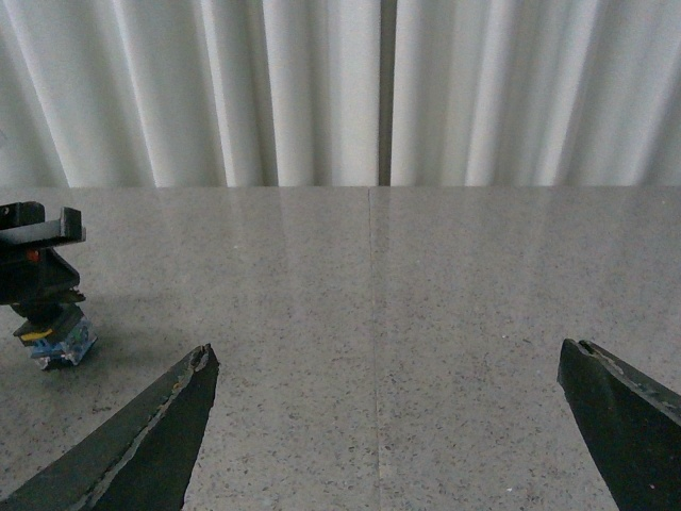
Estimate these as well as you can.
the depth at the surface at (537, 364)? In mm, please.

316 millimetres

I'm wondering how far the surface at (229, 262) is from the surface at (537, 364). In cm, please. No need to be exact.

31 centimetres

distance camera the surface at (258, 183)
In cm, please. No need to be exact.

69 centimetres

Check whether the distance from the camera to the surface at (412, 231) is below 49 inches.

yep

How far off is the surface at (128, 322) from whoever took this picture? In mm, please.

367 millimetres

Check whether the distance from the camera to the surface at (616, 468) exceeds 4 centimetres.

yep

